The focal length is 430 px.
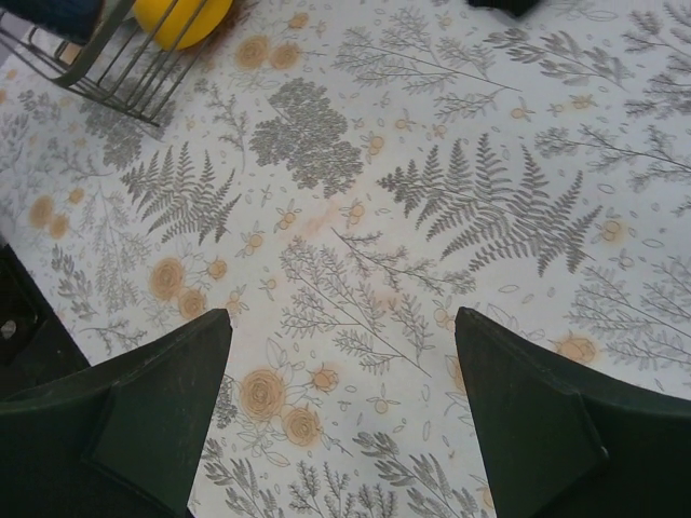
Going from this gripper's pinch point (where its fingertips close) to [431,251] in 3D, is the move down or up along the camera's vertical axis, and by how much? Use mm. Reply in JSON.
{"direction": "up", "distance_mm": 28}

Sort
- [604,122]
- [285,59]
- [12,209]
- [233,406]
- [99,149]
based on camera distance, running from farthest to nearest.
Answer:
1. [12,209]
2. [99,149]
3. [285,59]
4. [233,406]
5. [604,122]

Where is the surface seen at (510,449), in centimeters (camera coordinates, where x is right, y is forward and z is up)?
(3.9, 10.0, -4.4)

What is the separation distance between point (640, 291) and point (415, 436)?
0.558 ft

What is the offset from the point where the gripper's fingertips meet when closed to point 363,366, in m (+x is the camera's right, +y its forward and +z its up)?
(0.014, 0.161, -0.056)

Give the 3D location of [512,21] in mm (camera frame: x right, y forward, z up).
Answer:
(131, 329, 191)

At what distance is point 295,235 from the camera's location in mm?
355

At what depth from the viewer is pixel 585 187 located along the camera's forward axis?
284 millimetres

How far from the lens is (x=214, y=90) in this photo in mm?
427

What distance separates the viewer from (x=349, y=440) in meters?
0.301

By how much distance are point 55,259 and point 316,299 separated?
316mm

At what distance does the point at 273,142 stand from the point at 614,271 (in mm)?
287

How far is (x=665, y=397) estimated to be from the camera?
0.242ft

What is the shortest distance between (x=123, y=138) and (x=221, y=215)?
0.174 meters

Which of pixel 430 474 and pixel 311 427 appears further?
pixel 311 427

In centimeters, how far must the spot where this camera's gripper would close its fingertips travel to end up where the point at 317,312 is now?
18.5

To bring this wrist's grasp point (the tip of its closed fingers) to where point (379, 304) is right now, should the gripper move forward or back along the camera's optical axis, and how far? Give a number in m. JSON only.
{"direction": "forward", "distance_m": 0.167}

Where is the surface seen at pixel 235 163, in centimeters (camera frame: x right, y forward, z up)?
(-10.2, 39.5, 9.4)

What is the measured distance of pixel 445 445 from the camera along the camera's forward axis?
0.914ft

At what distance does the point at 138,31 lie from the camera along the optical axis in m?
0.491

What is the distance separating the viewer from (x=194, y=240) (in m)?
0.392

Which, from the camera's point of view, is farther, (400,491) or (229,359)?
(229,359)

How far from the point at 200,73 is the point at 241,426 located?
0.350 meters

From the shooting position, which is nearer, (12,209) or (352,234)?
(352,234)

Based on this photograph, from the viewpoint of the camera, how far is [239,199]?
0.384 m

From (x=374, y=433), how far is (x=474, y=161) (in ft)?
0.689

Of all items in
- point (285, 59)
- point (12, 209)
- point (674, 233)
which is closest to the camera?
point (674, 233)
